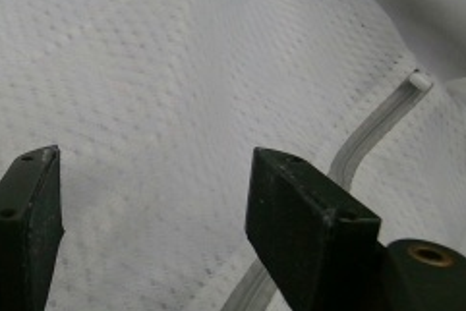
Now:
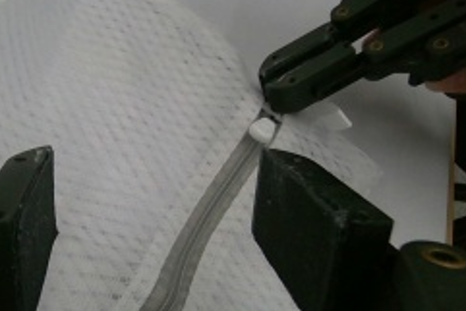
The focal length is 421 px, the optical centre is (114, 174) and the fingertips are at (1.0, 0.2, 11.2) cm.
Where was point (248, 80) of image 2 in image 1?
[405, 43]
